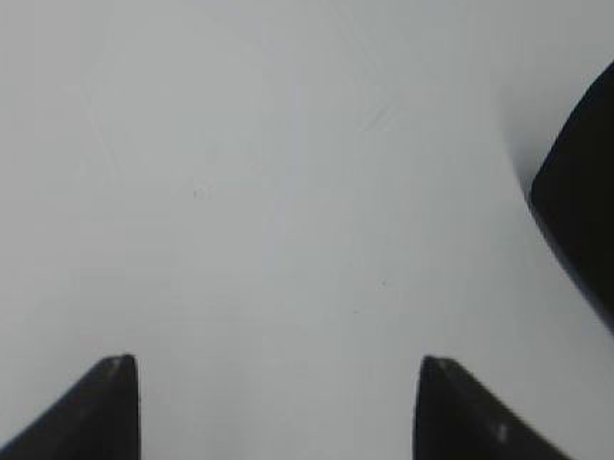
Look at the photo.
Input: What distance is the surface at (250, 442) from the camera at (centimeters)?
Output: About 33.1 cm.
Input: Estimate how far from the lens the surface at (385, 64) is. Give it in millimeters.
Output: The surface at (385, 64) sits about 561 mm away.
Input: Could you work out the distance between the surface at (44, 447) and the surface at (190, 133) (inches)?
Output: Around 15.9 in, point to point.
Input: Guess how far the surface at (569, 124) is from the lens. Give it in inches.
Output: About 16.5 in from the camera.
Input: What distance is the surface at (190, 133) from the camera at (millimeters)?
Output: About 477 mm.
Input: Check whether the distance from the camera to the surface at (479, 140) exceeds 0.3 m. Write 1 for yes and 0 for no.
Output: 1
